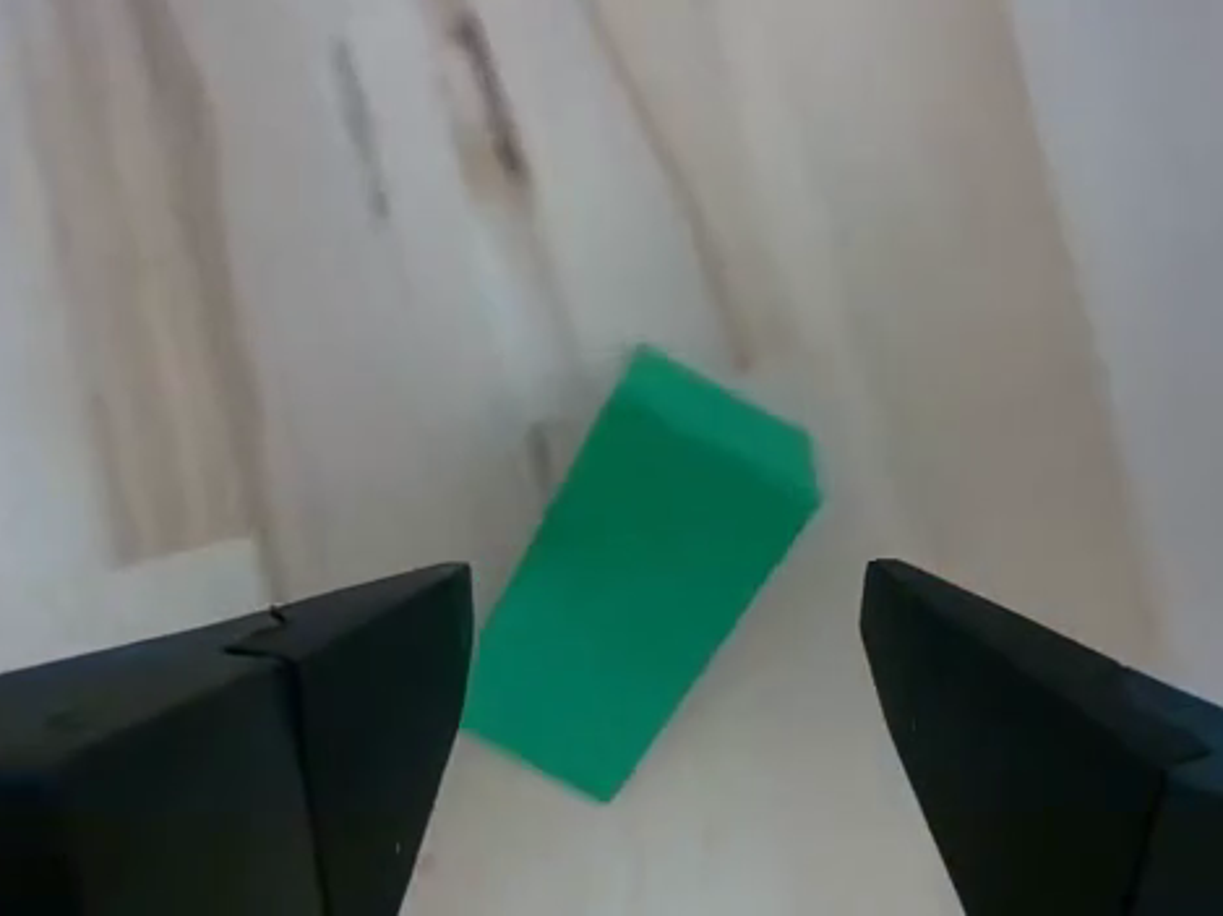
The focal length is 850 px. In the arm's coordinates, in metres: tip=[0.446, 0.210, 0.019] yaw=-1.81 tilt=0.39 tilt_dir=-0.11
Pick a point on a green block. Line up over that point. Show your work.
Green block: pixel (684, 502)
Going straight down, the gripper lands at: (670, 600)
Error right in the image ≈ 0.001 m
Error up in the image ≈ 0.014 m
Image right, in the arm's axes = (cos(yaw), sin(yaw)) = (cos(-1.81), sin(-1.81)) = (-0.237, -0.972)
Image up, in the arm's axes = (-sin(yaw), cos(yaw)) = (0.972, -0.237)
Move = error right × image right + error up × image up = 0.001 × (-0.237, -0.972) + 0.014 × (0.972, -0.237) = (0.013, -0.004) m
New position = tip + move = (0.446, 0.210) + (0.013, -0.004) = (0.459, 0.206) m
Distance to move = √(0.013² + (-0.004)²) = 0.014 m
Already lined up (within 0.02 m)? 0.014 < 0.02, so yes
